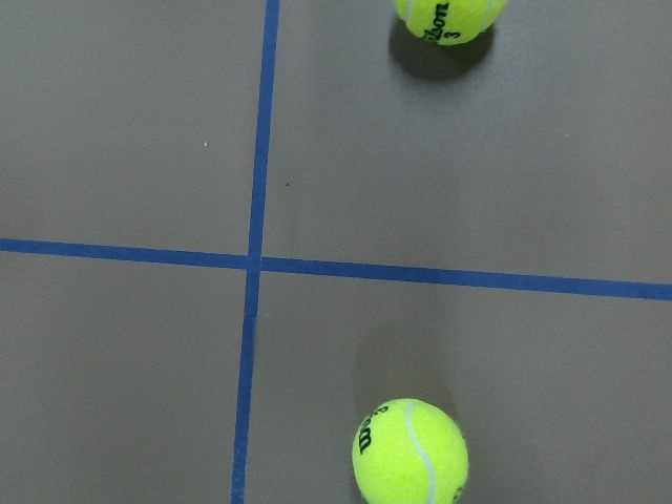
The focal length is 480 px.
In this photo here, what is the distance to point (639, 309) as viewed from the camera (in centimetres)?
30.6

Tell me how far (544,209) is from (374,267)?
0.385 feet

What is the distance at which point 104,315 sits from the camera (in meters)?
0.366

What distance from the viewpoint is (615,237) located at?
30.9 centimetres

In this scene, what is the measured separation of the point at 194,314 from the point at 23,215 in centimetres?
16.1

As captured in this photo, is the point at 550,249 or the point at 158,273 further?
the point at 158,273

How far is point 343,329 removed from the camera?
1.103 ft

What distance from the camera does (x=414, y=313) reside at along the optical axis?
1.079ft

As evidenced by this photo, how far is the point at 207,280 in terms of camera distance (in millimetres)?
353

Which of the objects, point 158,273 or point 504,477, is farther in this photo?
point 158,273

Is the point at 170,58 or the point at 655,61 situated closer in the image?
the point at 655,61

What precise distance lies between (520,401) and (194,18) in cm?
35.3

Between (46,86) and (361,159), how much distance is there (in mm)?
254

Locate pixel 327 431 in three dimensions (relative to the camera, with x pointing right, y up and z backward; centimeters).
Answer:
(-0.6, -12.6, -33.8)

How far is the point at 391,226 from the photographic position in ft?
1.087

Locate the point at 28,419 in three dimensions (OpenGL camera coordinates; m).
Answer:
(-0.239, -0.132, -0.375)

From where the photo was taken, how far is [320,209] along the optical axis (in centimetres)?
33.9

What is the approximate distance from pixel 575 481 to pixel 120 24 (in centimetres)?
45.4

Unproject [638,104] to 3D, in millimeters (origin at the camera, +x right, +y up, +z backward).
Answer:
(192, 93, -307)

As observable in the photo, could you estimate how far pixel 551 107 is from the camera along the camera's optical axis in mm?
315

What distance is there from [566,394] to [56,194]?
394mm
